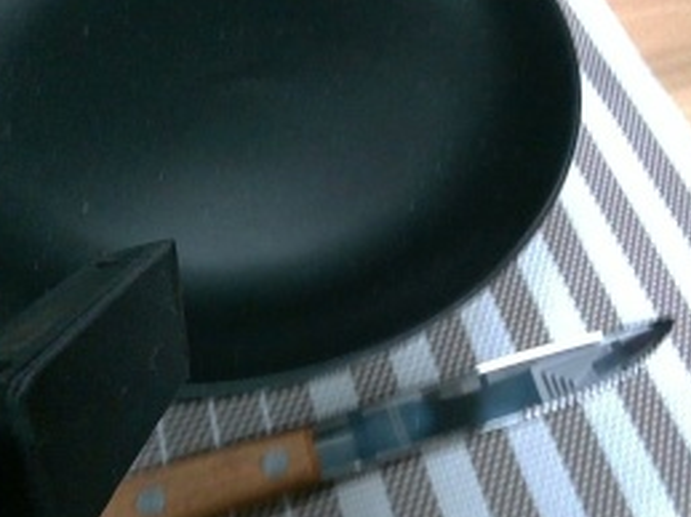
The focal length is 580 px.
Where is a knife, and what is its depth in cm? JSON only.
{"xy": [524, 385], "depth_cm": 15.3}
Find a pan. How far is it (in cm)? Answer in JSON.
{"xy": [278, 94], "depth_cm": 18.6}
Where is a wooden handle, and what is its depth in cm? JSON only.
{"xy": [182, 494], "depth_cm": 12.6}
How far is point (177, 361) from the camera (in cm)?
8.6
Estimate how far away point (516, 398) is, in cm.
15.1
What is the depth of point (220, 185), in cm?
16.9
